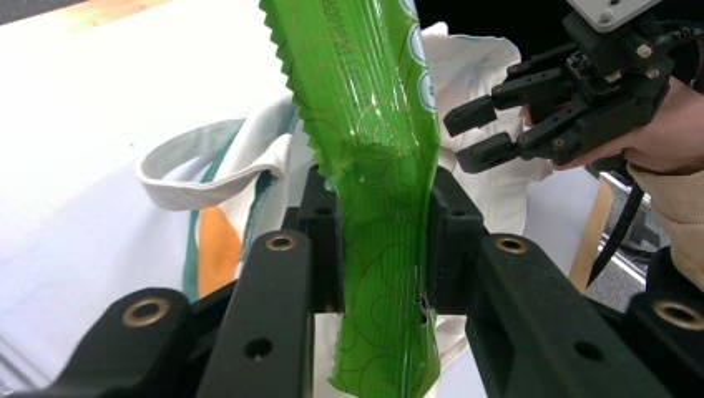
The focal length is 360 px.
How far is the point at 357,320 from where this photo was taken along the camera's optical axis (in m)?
0.100

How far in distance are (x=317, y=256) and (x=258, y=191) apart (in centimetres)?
8.5

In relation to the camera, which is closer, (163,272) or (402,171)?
(402,171)

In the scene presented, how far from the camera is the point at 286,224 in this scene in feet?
0.304

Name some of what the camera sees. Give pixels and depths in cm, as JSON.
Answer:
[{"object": "bag handle", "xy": [206, 169], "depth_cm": 30.1}]

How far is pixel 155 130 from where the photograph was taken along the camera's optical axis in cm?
30.5

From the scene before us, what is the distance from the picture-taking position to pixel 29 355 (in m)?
0.210

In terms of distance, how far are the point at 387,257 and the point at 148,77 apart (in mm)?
330

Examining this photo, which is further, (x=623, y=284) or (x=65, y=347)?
(x=623, y=284)

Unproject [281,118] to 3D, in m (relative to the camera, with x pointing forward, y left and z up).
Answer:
(0.257, 0.050, 0.058)

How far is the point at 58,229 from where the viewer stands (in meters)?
0.247

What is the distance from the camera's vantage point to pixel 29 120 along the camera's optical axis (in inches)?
10.98

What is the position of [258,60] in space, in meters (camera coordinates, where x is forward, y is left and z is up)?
(0.379, 0.099, 0.146)

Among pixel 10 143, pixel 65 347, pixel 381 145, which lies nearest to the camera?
pixel 381 145

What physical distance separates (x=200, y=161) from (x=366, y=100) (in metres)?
0.248

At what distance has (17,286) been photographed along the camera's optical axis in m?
0.225

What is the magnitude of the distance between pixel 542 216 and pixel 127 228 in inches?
15.36

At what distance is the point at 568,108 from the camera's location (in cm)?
24.5
